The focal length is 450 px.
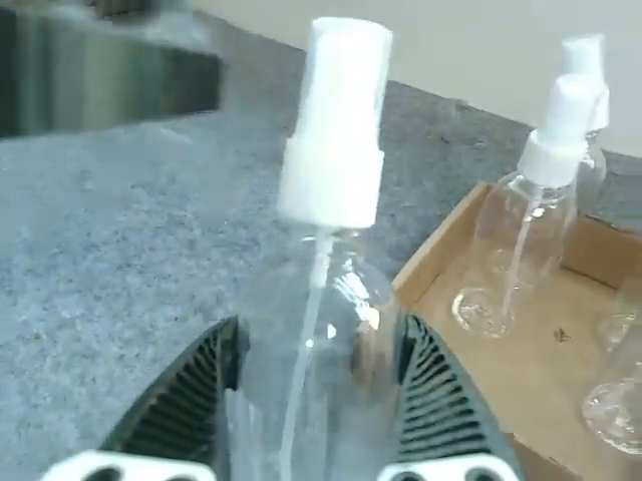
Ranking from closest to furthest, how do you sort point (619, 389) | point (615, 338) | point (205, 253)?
1. point (619, 389)
2. point (615, 338)
3. point (205, 253)

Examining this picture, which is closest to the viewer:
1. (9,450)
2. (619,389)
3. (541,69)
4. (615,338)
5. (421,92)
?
(9,450)

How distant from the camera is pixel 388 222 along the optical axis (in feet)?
1.094

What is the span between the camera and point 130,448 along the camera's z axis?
77 millimetres

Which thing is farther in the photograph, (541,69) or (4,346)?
(541,69)

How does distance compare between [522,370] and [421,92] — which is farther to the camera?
[421,92]

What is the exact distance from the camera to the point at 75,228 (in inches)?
12.80

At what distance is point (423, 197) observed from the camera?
0.355 m

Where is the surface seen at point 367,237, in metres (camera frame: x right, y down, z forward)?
(0.025, -0.002, 0.321)

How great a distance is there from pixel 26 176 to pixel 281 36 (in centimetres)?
35.6

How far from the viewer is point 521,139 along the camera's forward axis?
0.420 metres

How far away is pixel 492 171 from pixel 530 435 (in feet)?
0.743

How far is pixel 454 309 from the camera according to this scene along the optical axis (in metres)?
0.274

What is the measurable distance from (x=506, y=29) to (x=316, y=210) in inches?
15.45

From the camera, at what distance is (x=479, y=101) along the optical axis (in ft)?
1.506

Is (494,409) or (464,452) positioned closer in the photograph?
(464,452)

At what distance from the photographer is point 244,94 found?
0.479 meters

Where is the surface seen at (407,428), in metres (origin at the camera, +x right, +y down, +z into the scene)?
(0.015, 0.037, 0.090)

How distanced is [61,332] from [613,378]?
306 millimetres

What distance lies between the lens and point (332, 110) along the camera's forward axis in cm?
9.2

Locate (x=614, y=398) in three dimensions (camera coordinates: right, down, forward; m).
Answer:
(0.145, 0.081, 0.233)

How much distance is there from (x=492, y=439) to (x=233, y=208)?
0.286m

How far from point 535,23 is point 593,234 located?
217mm
